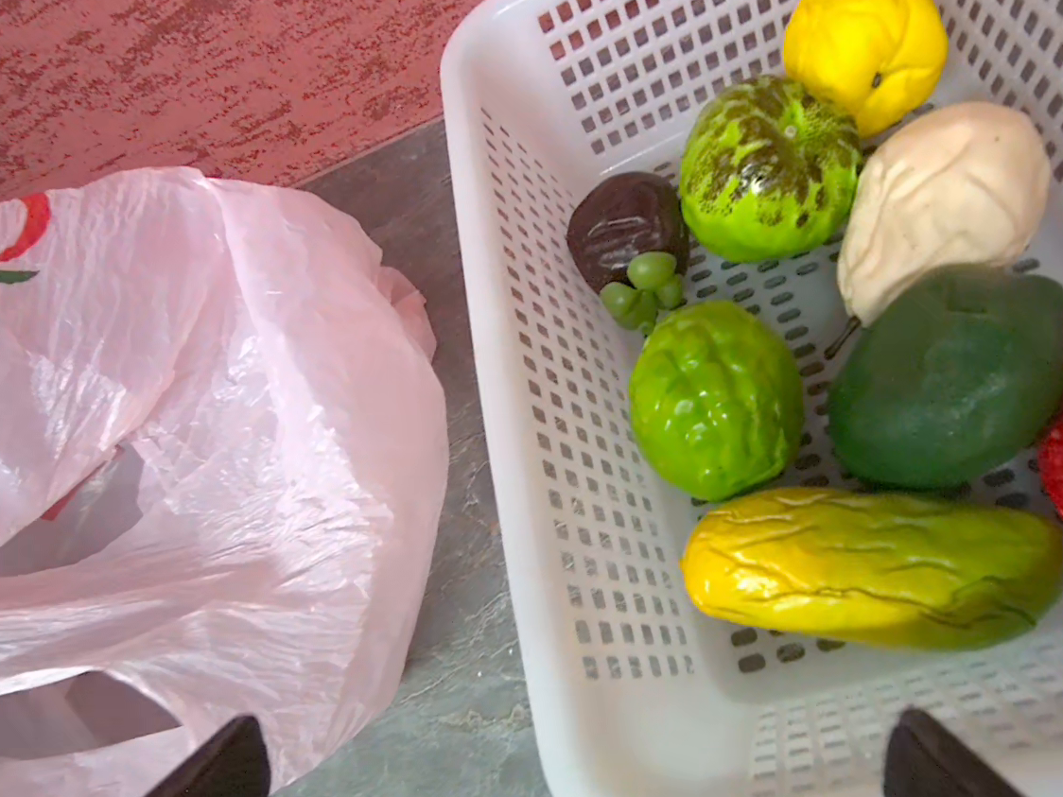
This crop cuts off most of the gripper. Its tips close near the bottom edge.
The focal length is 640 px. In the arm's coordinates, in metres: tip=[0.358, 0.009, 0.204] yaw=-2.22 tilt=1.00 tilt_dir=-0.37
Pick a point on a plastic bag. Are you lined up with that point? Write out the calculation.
Plastic bag: at (114, 357)
Spot straight below the gripper: (724, 747)
Gap right in the image ≈ -0.183 m
Gap up in the image ≈ 0.117 m
Image right, in the arm's axes = (cos(yaw), sin(yaw)) = (cos(-2.22), sin(-2.22)) = (-0.605, -0.797)
Image up, in the arm's axes = (-sin(yaw), cos(yaw)) = (0.797, -0.605)
Move = gap right * image right + gap up * image up = -0.183 * (-0.605, -0.797) + 0.117 * (0.797, -0.605) = (0.204, 0.075) m
New position = tip + move = (0.358, 0.009) + (0.204, 0.075) = (0.562, 0.084) m
Distance to move = sqrt(0.204^2 + 0.075^2) = 0.217 m
Lined up (within 0.02 m)? 0.217 >= 0.02, so no
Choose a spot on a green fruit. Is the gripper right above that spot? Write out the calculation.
Green fruit: at (713, 386)
Spot straight below the gripper: (724, 747)
Gap right in the image ≈ 0.012 m
Gap up in the image ≈ 0.108 m
Image right, in the arm's axes = (cos(yaw), sin(yaw)) = (cos(-2.22), sin(-2.22)) = (-0.605, -0.797)
Image up, in the arm's axes = (-sin(yaw), cos(yaw)) = (0.797, -0.605)
Move = gap right * image right + gap up * image up = 0.012 * (-0.605, -0.797) + 0.108 * (0.797, -0.605) = (0.079, -0.075) m
New position = tip + move = (0.358, 0.009) + (0.079, -0.075) = (0.437, -0.066) m
Distance to move = sqrt(0.079^2 + (-0.075)^2) = 0.109 m
Lined up (within 0.02 m)? 0.109 >= 0.02, so no
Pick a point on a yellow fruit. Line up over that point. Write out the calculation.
Yellow fruit: at (864, 50)
Spot straight below the gripper: (724, 747)
Gap right in the image ≈ 0.091 m
Gap up in the image ≈ 0.250 m
Image right, in the arm's axes = (cos(yaw), sin(yaw)) = (cos(-2.22), sin(-2.22)) = (-0.605, -0.797)
Image up, in the arm's axes = (-sin(yaw), cos(yaw)) = (0.797, -0.605)
Move = gap right * image right + gap up * image up = 0.091 * (-0.605, -0.797) + 0.250 * (0.797, -0.605) = (0.144, -0.224) m
New position = tip + move = (0.358, 0.009) + (0.144, -0.224) = (0.502, -0.215) m
Distance to move = sqrt(0.144^2 + (-0.224)^2) = 0.266 m
Lined up already (within 0.02 m)? 0.266 >= 0.02, so no
